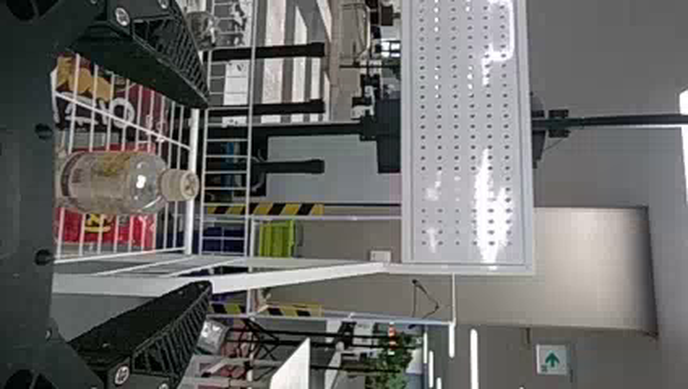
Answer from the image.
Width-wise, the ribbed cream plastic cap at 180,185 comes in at 0.033 metres.
